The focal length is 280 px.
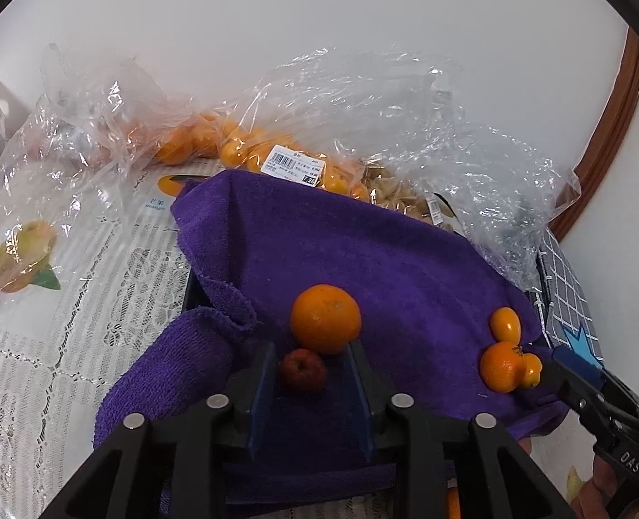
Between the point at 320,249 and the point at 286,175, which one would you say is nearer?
the point at 320,249

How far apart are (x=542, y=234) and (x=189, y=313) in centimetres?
37.0

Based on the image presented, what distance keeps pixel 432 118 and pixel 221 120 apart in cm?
24.4

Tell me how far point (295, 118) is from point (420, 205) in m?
0.163

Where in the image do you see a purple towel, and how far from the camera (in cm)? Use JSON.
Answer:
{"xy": [359, 256], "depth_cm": 22.8}

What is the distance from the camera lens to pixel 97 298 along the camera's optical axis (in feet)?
0.408

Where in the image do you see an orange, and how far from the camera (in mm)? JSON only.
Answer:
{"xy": [326, 318], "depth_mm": 141}

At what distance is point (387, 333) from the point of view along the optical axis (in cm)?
18.0

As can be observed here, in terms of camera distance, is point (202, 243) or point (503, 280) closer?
point (202, 243)

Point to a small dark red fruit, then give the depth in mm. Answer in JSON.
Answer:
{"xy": [303, 369], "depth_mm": 127}

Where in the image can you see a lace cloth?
[62, 302]

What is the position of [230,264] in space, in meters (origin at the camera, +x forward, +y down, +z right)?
(0.160, 0.003, -0.052)

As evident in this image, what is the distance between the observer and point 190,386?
8.6 cm

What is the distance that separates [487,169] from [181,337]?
341mm

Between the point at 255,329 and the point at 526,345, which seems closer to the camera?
the point at 255,329

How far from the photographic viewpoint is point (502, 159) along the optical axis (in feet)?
0.851

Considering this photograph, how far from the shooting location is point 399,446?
0.207 ft

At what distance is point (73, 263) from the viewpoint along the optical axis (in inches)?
5.14

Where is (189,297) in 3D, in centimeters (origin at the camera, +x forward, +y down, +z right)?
(11.5, 1.7, -5.8)

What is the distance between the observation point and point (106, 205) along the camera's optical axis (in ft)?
0.566

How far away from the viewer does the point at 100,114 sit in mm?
144
